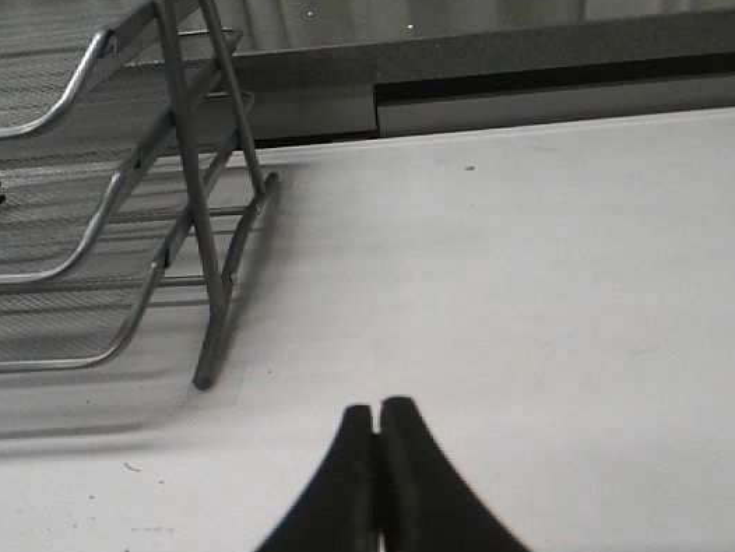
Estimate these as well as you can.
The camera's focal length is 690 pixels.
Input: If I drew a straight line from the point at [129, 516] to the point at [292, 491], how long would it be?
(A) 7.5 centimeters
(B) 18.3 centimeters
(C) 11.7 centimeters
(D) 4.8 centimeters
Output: (A) 7.5 centimeters
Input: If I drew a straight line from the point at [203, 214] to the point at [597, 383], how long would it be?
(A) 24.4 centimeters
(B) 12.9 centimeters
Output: (A) 24.4 centimeters
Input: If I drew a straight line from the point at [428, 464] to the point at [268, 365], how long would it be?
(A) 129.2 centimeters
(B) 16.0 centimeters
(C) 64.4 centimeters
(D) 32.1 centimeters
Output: (D) 32.1 centimeters
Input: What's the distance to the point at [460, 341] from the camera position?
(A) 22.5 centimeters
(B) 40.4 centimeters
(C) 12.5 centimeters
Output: (B) 40.4 centimeters
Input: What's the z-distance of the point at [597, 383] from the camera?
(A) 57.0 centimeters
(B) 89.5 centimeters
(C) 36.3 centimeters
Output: (C) 36.3 centimeters
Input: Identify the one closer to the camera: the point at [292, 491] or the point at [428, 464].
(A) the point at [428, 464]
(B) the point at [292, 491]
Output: (A) the point at [428, 464]
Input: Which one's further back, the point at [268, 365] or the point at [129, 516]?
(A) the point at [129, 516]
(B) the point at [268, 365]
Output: (B) the point at [268, 365]
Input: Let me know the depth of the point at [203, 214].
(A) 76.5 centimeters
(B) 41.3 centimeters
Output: (B) 41.3 centimeters
